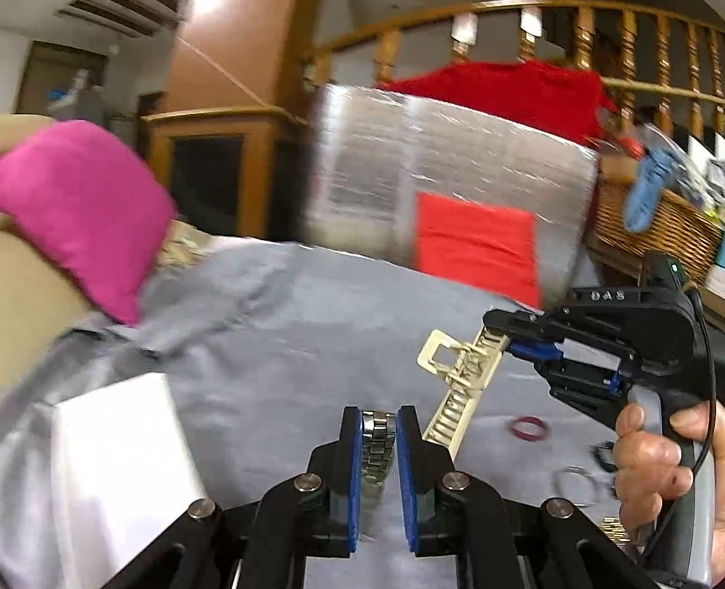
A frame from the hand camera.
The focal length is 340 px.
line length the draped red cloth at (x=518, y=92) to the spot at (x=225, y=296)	113cm
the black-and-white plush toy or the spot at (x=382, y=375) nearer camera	no black-and-white plush toy in this image
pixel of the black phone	no black phone visible
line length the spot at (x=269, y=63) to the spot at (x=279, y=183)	38cm
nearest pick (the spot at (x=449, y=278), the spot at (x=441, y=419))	the spot at (x=441, y=419)
